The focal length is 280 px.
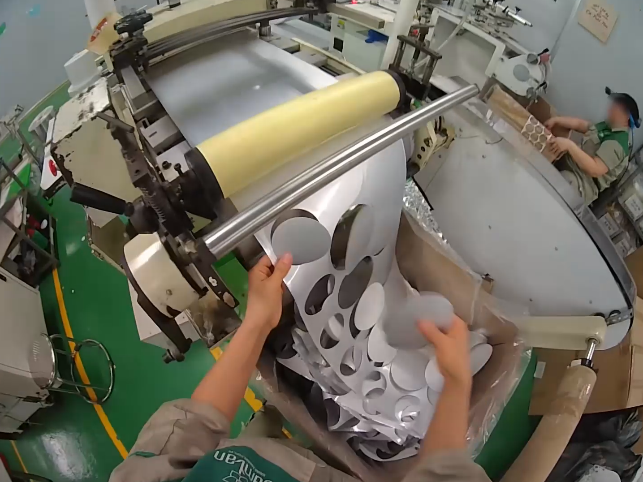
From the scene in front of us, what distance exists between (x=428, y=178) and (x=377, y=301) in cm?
38.5

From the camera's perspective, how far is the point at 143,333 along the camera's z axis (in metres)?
0.896

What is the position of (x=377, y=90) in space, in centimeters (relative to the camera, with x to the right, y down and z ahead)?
(9.5, -25.8, 41.6)

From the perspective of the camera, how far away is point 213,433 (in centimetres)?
26.9

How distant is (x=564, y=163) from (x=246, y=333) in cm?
203.3

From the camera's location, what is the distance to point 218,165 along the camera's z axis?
1.032 feet

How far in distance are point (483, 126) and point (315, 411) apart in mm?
905

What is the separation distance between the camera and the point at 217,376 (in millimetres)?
326

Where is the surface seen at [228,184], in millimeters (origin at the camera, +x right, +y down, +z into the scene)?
(-118, -71, 334)

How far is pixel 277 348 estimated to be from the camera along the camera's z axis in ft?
3.119

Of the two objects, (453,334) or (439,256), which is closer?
(453,334)

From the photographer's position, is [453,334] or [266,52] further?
[266,52]

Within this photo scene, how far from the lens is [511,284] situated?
0.682 m

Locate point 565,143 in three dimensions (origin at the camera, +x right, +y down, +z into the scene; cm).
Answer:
(143.1, -57.5, 106.8)

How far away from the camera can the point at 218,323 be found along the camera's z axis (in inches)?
22.06

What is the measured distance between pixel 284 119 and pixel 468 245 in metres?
0.671

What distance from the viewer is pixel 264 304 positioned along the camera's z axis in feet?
1.183

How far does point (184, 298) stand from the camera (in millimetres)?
389

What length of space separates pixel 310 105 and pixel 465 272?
0.552 m

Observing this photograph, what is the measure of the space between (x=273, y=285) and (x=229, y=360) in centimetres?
12.3
